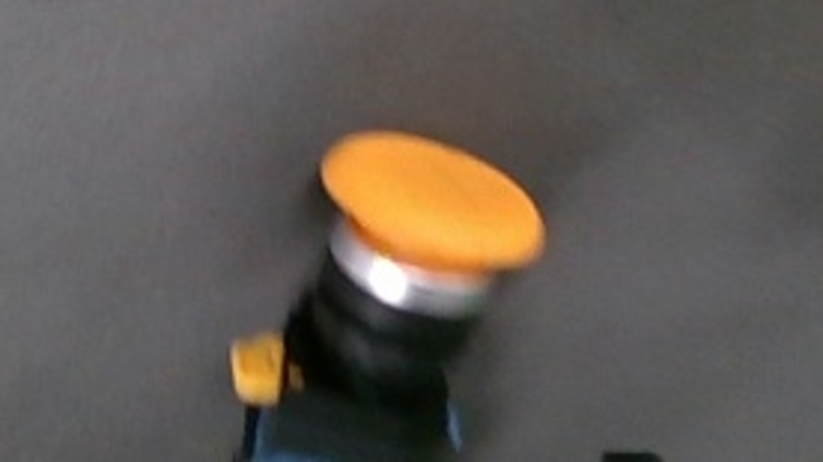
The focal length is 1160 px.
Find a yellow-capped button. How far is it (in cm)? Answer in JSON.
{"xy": [421, 201], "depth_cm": 19.4}
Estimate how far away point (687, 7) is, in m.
0.210
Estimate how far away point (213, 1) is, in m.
0.209
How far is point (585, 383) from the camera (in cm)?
22.9
